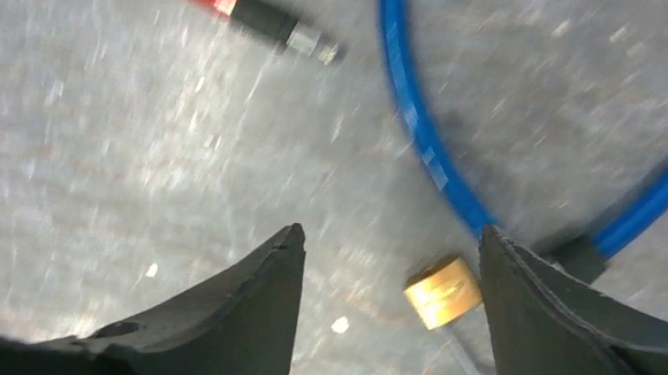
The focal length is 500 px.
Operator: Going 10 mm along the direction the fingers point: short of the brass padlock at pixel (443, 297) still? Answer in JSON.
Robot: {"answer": true}
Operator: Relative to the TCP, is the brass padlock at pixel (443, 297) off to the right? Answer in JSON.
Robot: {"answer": true}
